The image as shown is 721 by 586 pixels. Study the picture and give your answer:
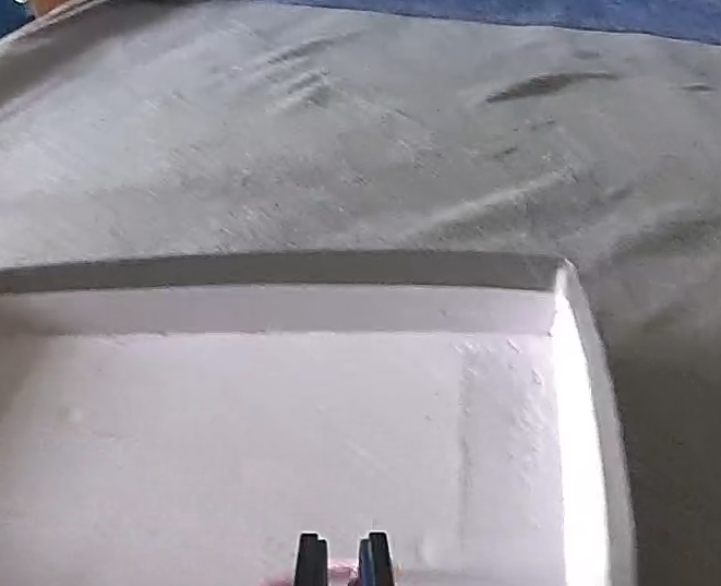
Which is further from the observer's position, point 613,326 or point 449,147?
point 449,147

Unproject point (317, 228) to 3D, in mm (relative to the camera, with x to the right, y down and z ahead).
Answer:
(-21, -33, 337)

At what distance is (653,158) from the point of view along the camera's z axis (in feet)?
1.232

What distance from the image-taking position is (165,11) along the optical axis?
2.654 ft

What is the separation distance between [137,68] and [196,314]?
0.456 metres

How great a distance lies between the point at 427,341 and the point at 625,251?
118 mm

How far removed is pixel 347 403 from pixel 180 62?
490 mm

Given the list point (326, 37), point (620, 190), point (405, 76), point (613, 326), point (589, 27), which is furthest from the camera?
point (589, 27)

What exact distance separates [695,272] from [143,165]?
0.334m

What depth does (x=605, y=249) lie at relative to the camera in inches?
11.89

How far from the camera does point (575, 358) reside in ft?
0.670

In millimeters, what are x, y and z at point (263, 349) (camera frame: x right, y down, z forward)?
(-37, 21, 255)

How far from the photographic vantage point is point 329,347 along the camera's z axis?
25.1 centimetres

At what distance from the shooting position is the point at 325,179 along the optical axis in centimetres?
37.5

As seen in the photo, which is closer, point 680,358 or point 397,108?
point 680,358

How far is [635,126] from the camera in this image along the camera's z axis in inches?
16.27

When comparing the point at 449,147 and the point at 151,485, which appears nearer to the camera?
the point at 151,485

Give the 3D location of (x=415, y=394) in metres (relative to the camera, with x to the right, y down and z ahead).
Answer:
(0.019, 0.035, 0.229)

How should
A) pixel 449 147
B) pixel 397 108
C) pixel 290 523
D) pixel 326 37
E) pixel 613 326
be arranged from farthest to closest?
pixel 326 37
pixel 397 108
pixel 449 147
pixel 613 326
pixel 290 523

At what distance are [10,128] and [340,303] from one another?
0.444m

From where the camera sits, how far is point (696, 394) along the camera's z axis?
0.223m

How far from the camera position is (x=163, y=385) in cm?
24.6

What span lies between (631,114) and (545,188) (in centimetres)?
14.1
